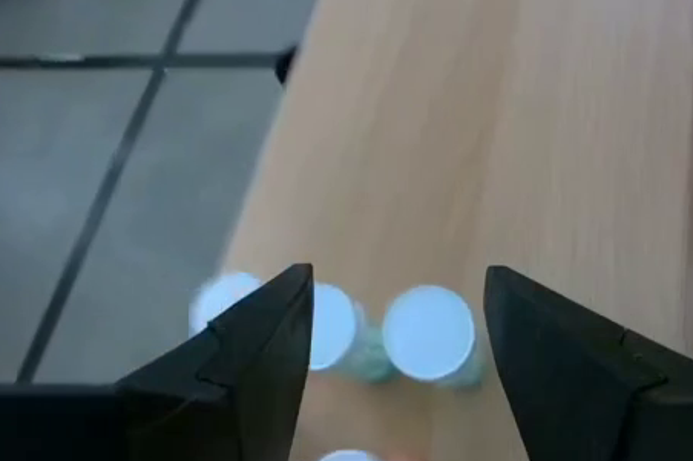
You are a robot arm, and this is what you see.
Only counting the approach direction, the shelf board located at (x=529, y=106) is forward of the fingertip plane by 4.7 inches.
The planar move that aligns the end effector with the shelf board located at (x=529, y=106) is 2.4 inches right and 0.8 inches up.
